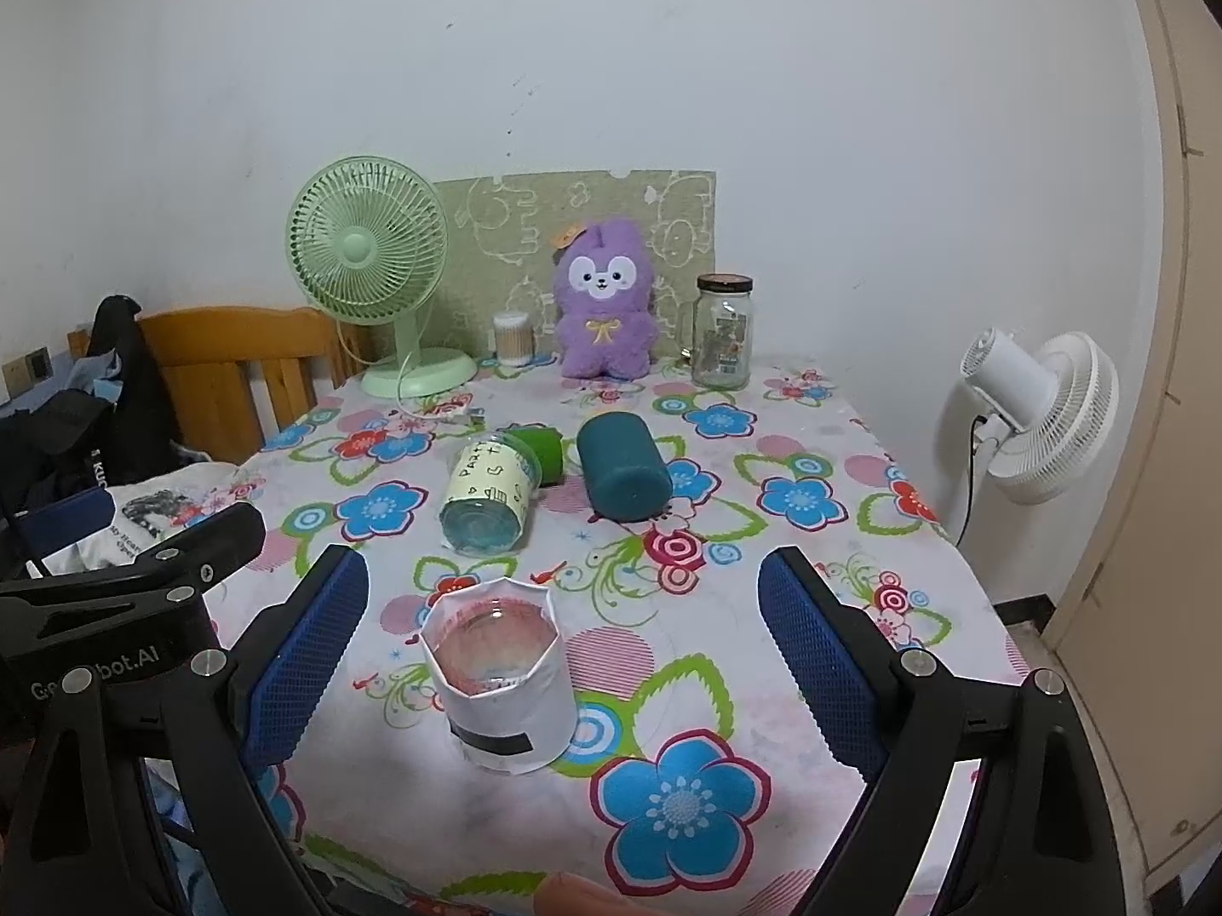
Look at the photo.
If depth keying removed only the more distant of the green fan and the teal bottle at x=622, y=465, would the teal bottle at x=622, y=465 stay in the picture?
yes
Does the teal bottle at x=622, y=465 sit sideways between the green fan and the image's right edge?
yes
Pushing the teal bottle at x=622, y=465 over toward the green fan: left or right, camera view?
left
If you cropped rows off the bottom of the photo one at a time, which of the teal bottle at x=622, y=465 or the green fan would disappear first?
the teal bottle
